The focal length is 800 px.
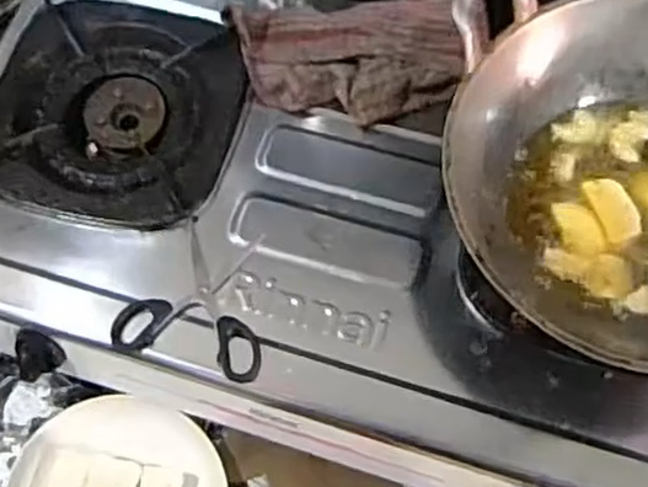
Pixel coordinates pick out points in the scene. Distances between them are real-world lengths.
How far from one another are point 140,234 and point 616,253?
365 millimetres

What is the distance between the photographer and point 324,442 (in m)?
0.656

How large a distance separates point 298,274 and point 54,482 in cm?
27.1

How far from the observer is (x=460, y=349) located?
0.619 meters

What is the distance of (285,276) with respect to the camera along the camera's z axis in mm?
637

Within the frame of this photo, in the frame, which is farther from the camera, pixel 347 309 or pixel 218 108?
pixel 218 108

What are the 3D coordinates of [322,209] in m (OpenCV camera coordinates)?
(-0.002, -0.027, 0.670)

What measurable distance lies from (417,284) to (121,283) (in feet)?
0.765

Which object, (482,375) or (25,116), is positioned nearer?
(482,375)

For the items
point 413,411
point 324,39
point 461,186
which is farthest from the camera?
point 413,411

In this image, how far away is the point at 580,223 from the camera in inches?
24.34

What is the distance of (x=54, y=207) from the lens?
66.1 centimetres

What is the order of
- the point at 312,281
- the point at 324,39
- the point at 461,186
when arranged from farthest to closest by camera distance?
the point at 324,39 > the point at 312,281 > the point at 461,186

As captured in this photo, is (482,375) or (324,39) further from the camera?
(324,39)

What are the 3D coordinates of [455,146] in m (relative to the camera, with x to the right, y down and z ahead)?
(0.090, -0.065, 0.581)

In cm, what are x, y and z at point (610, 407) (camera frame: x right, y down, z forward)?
(20.9, 12.1, 60.0)

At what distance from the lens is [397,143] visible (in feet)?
2.287

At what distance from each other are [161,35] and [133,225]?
0.594 feet

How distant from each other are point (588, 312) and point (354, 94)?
25.9 centimetres

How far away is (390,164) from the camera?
68.7 cm

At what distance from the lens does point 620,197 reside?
63.0 cm

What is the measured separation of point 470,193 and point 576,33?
14.7cm

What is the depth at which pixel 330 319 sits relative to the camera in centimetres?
62.4
